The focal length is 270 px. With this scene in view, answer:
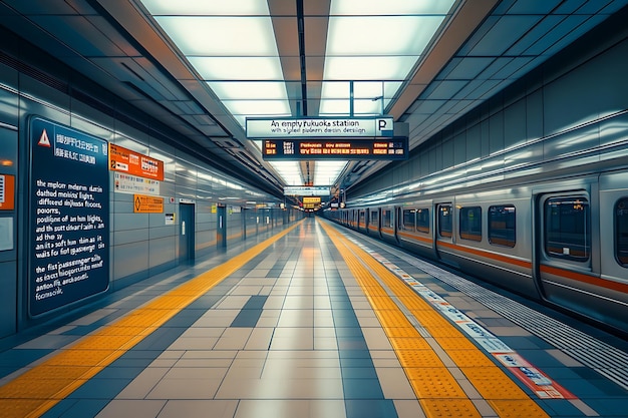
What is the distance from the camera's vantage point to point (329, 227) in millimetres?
28141

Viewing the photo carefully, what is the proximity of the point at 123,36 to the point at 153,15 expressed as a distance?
21.1 inches

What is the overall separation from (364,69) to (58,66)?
480cm

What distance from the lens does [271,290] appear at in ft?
17.7

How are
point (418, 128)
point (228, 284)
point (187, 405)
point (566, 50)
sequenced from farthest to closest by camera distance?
point (418, 128), point (228, 284), point (566, 50), point (187, 405)

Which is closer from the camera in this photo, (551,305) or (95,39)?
(95,39)

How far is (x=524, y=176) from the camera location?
15.0 ft

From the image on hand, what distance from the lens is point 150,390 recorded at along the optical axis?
96.5 inches

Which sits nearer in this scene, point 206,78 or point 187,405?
point 187,405

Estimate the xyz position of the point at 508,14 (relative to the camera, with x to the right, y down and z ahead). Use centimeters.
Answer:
(228, -228, 314)

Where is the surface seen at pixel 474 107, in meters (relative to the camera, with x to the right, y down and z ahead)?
(3.66, -2.32, 6.13)

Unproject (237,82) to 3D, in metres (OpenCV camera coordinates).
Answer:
(-1.43, -2.35, 4.99)

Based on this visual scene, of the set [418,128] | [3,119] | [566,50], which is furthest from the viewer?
[418,128]

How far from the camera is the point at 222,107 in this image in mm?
5926

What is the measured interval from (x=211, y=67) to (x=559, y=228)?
239 inches

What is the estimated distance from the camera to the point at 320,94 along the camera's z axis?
5316 millimetres

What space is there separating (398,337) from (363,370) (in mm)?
846

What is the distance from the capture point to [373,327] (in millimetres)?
3672

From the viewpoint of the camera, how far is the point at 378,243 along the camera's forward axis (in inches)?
531

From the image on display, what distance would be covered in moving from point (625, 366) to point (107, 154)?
25.5 ft

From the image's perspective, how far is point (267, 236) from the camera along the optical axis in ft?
58.0

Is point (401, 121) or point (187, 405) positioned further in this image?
point (401, 121)

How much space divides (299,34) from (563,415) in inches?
188
